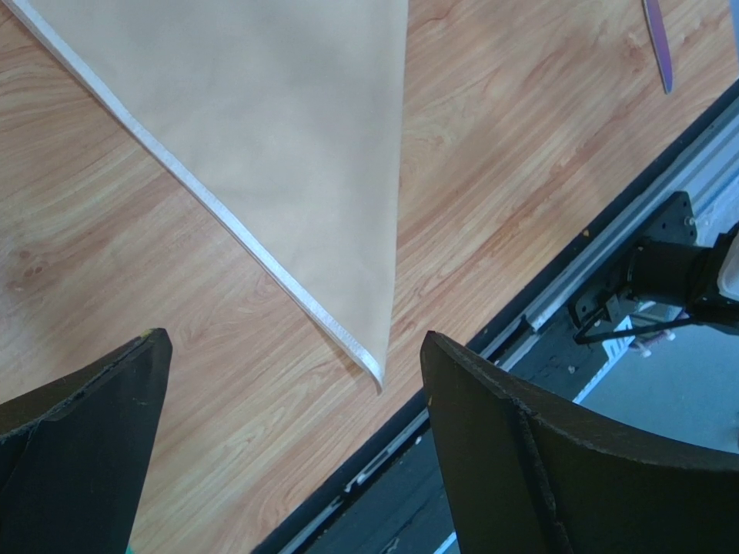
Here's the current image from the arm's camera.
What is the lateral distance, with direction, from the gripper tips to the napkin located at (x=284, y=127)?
Left: 0.01 m.
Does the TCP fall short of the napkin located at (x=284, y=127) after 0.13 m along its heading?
Yes.
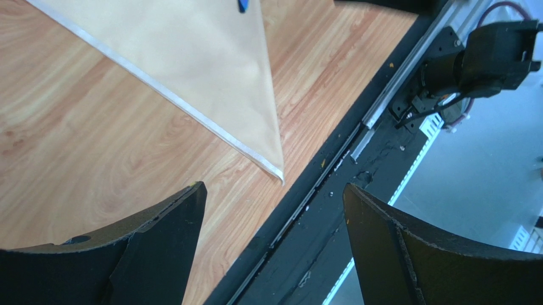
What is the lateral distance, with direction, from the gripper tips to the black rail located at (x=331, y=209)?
Right: 0.08 m.
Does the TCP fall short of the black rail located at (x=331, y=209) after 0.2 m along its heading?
No.
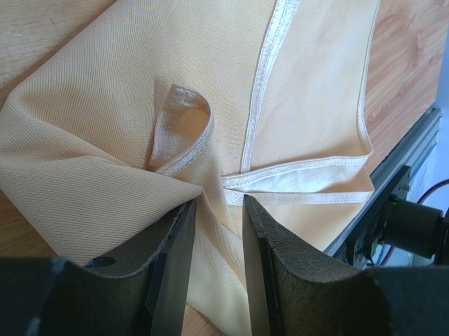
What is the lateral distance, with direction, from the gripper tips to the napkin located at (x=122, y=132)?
Left: 0.04 m.
